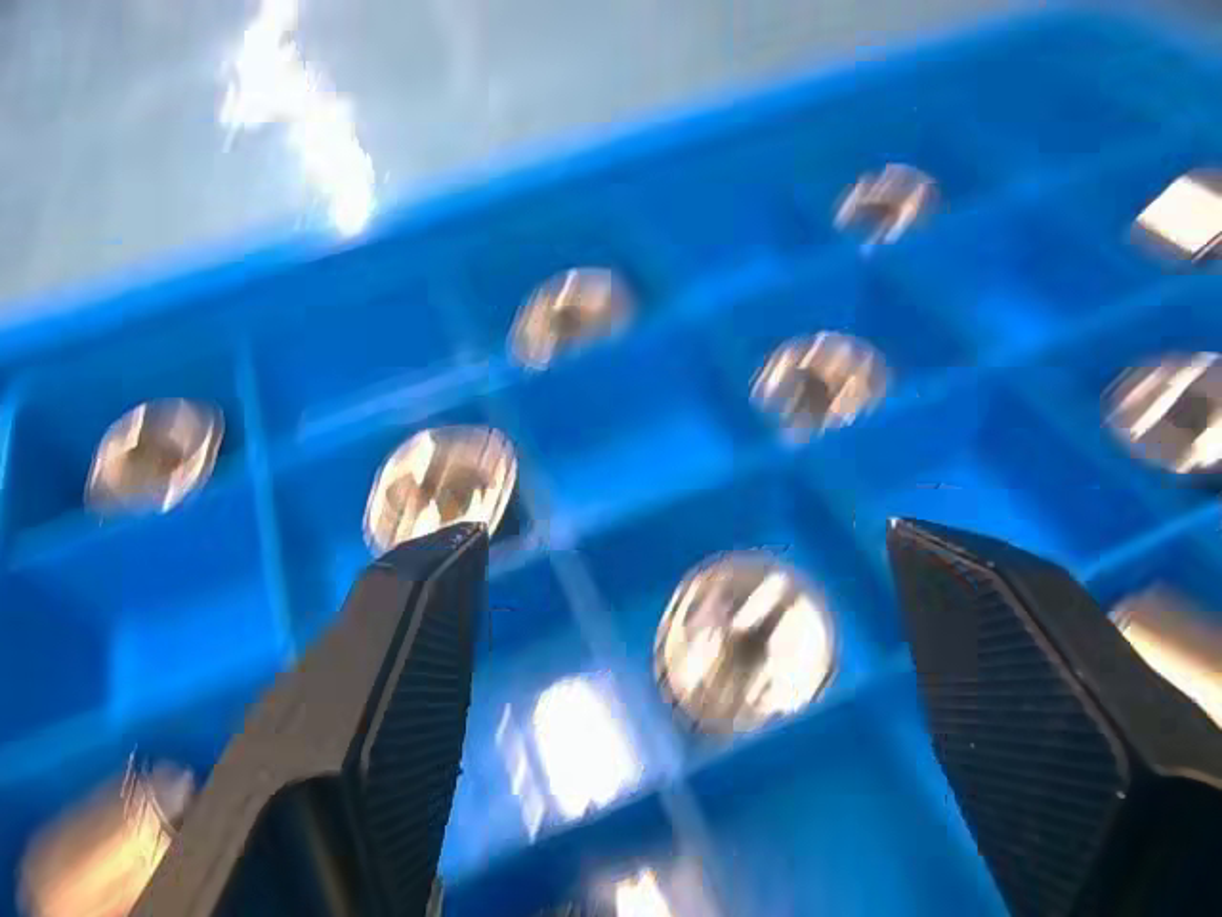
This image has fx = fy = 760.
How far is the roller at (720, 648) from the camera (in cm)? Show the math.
Real span ≈ 3.9 cm
Opposite edges: (657, 678), (825, 601)
Span in pixels = √((825 − 657)² + (678 − 601)²) = 185 px
Distance = focal length × real span / span in pixels = 760 × 3.9 / 185 = 16.0 cm
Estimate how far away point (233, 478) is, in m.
0.17
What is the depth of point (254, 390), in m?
0.20
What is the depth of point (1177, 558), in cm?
15.0
